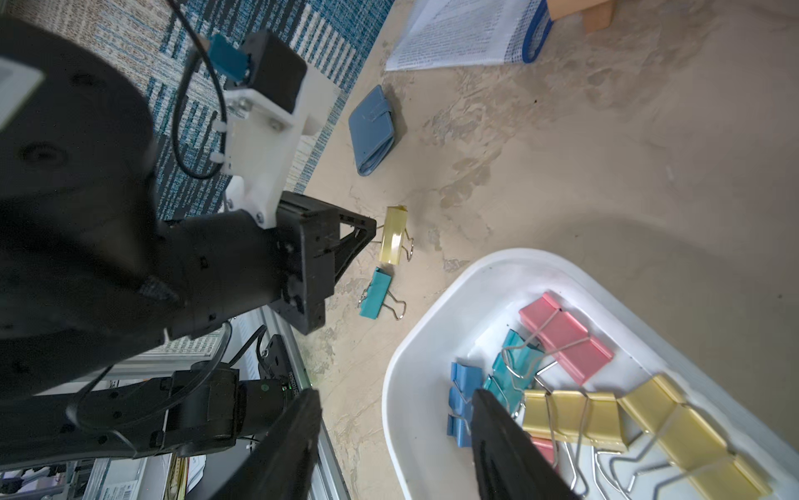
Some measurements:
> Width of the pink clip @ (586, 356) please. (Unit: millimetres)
27 millimetres
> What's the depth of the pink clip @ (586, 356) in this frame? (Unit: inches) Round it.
7 inches
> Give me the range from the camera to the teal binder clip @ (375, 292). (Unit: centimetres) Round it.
31 centimetres
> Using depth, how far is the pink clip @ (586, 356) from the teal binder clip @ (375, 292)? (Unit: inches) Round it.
8 inches
